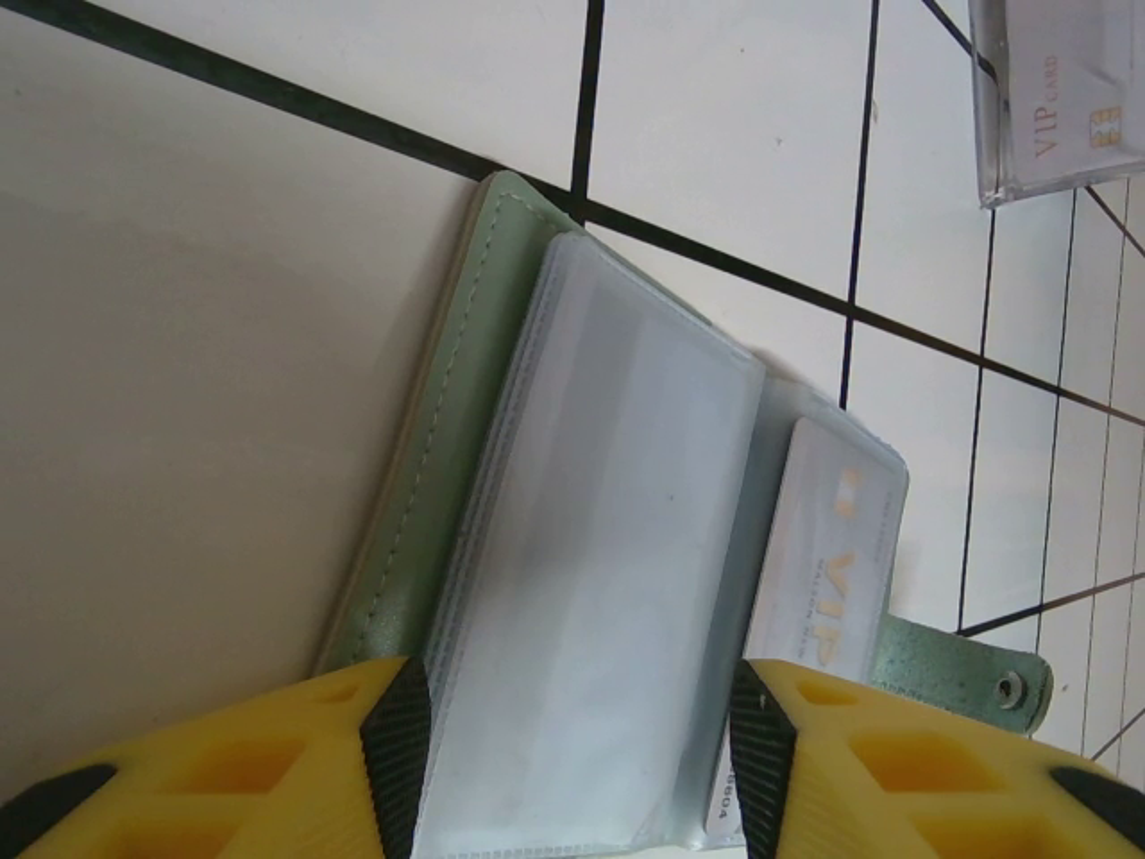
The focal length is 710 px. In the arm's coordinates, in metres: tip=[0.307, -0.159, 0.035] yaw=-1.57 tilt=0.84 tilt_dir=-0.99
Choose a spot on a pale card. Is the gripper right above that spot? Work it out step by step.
Pale card: pixel (827, 555)
Where the gripper would land: (500, 657)
Offset right in the picture ≈ 0.086 m
Offset up in the picture ≈ 0.005 m
Picture right, in the arm's axes = (cos(yaw), sin(yaw)) = (cos(-1.57), sin(-1.57)) = (0.001, -1.000)
Picture up, in the arm's axes = (-sin(yaw), cos(yaw)) = (1.000, 0.001)
Move = offset right * picture right + offset up * picture up = 0.086 * (0.001, -1.000) + 0.005 * (1.000, 0.001) = (0.005, -0.086) m
New position = tip + move = (0.307, -0.159) + (0.005, -0.086) = (0.312, -0.245) m
Distance to move = sqrt(0.005^2 + (-0.086)^2) = 0.086 m
Lined up (within 0.02 m)? 0.086 >= 0.02, so no
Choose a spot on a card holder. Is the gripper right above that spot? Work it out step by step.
Card holder: pixel (591, 591)
Where the gripper would land: (500, 657)
Offset right in the picture ≈ 0.018 m
Offset up in the picture ≈ 0.008 m
Picture right, in the arm's axes = (cos(yaw), sin(yaw)) = (cos(-1.57), sin(-1.57)) = (0.001, -1.000)
Picture up, in the arm's axes = (-sin(yaw), cos(yaw)) = (1.000, 0.001)
Move = offset right * picture right + offset up * picture up = 0.018 * (0.001, -1.000) + 0.008 * (1.000, 0.001) = (0.008, -0.018) m
New position = tip + move = (0.307, -0.159) + (0.008, -0.018) = (0.315, -0.177) m
Distance to move = sqrt(0.008^2 + (-0.018)^2) = 0.01970 m
Lined up (within 0.02 m)? 0.01970 < 0.02, so yes
